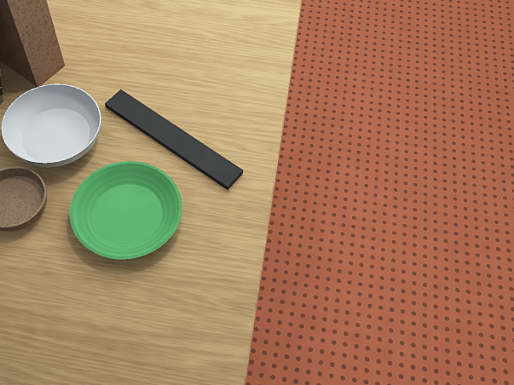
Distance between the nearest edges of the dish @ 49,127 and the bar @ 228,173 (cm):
2.2 cm
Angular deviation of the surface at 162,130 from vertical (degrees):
90°
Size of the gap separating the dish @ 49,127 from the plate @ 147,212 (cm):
2.9 cm
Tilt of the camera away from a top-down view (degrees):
31°
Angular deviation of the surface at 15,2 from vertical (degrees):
0°
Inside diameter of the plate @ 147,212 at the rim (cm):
13.7 cm
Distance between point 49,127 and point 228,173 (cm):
26.4 cm
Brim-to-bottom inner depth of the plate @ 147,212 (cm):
1.6 cm
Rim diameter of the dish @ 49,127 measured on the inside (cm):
13.2 cm
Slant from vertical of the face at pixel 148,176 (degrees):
56°
